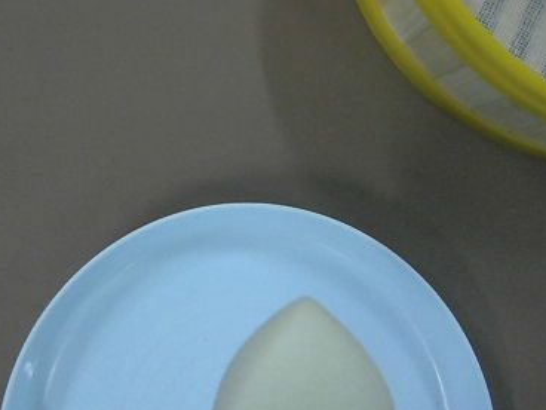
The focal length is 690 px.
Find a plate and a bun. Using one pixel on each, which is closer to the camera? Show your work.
Plate: at (117, 373), depth ≈ 26.3 cm
Bun: at (312, 398), depth ≈ 15.6 cm
Depths: 15.6 < 26.3
Answer: bun
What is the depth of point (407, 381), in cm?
26.9
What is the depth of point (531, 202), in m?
0.288
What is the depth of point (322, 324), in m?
0.171
